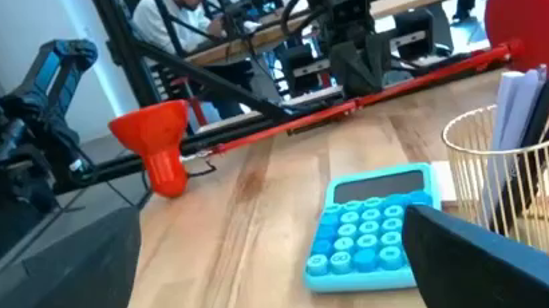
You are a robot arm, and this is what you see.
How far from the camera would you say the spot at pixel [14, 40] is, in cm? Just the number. 376.5
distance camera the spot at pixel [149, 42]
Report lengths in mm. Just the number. 792
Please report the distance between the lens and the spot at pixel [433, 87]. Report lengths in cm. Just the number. 71.4
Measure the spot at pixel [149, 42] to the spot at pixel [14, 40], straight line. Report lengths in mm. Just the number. 3740
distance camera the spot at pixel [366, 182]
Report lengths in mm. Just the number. 449
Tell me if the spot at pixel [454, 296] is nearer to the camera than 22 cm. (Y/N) Y
